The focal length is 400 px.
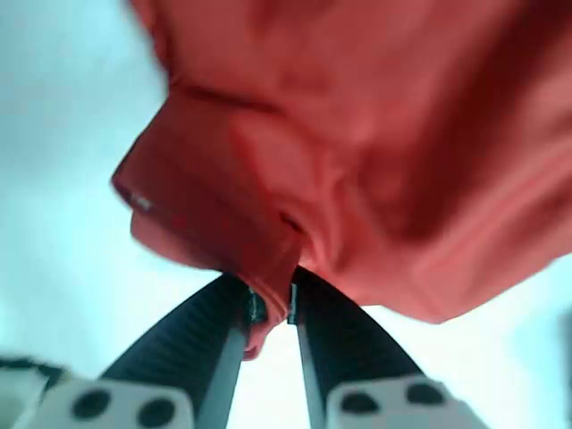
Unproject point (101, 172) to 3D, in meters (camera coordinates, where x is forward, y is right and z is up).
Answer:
(0.154, -0.074, 0.016)

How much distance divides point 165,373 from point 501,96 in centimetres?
12.7

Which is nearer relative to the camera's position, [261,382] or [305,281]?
[305,281]

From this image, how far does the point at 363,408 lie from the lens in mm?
73

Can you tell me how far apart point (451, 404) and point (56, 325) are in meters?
0.19

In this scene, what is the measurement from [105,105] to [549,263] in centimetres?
17.5

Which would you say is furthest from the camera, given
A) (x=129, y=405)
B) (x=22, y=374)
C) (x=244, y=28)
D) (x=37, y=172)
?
(x=22, y=374)

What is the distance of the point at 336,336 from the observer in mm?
98

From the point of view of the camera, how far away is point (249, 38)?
0.12 metres

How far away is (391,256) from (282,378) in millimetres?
90

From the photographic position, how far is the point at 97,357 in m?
0.20

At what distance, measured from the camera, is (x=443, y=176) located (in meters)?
0.14

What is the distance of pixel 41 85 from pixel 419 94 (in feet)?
0.43

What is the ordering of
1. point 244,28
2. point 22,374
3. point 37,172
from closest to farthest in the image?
point 244,28, point 37,172, point 22,374

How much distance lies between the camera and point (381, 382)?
0.08 m

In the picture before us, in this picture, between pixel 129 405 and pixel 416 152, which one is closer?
pixel 129 405

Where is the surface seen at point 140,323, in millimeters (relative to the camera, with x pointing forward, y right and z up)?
(189, -73, -51)

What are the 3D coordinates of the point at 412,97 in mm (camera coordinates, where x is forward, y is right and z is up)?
(136, 39, 39)

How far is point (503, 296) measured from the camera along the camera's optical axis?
16.9 cm

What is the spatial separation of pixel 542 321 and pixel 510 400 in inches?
2.00

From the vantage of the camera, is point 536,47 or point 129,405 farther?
point 536,47

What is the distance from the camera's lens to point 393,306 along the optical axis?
0.547ft

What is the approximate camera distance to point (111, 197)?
0.16 meters
